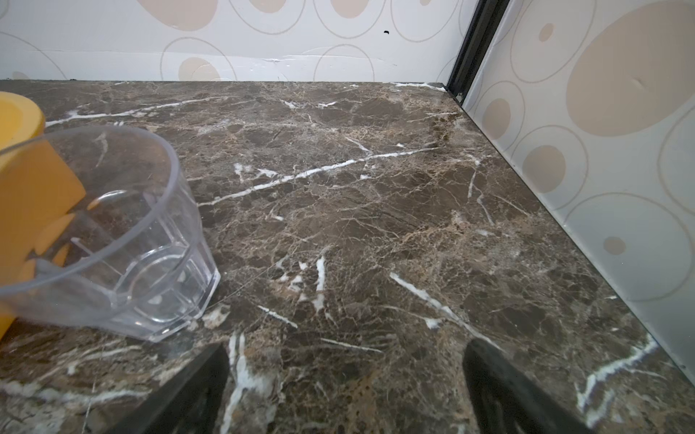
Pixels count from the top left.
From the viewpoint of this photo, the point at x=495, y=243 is 21.5 cm away.
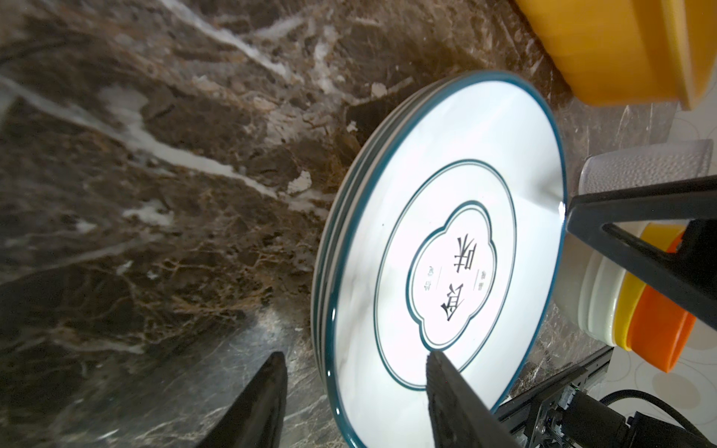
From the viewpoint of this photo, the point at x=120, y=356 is 8.9 cm away.
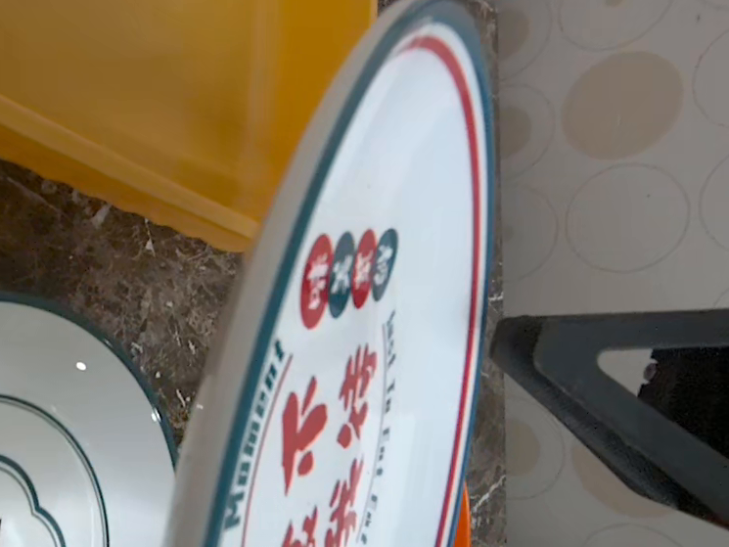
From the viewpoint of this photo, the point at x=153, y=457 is 28.2 cm away.
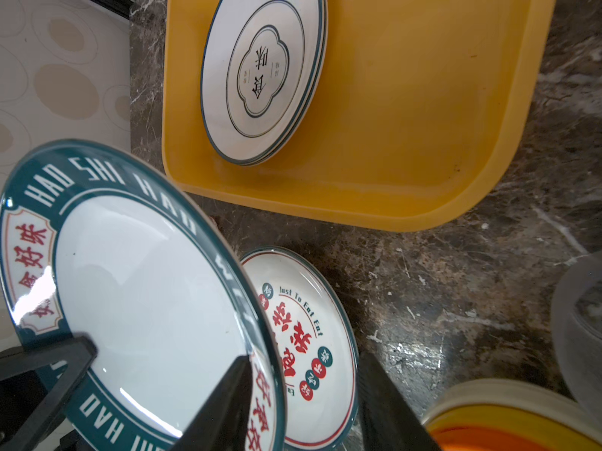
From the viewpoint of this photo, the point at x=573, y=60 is 14.0 cm away.
